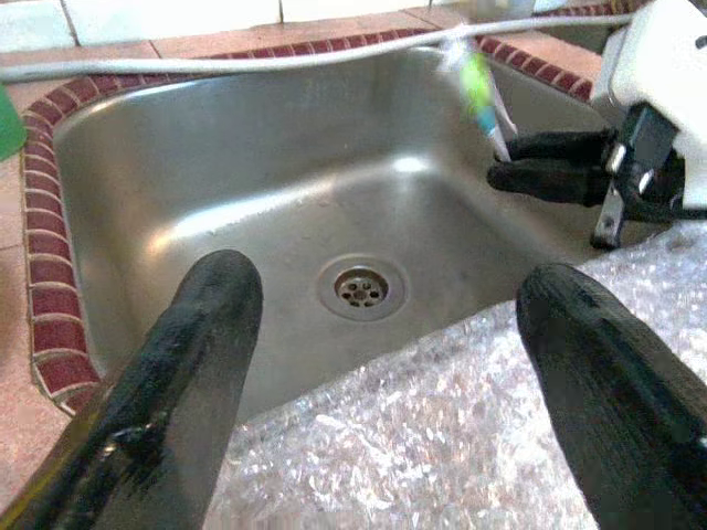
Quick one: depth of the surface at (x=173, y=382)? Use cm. 6.2
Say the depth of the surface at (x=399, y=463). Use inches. 4.7
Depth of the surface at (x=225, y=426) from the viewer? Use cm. 7.9
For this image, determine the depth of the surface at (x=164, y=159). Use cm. 39.4
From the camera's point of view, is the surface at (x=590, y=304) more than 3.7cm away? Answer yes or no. Yes
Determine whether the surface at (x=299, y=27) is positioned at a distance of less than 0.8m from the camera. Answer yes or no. Yes
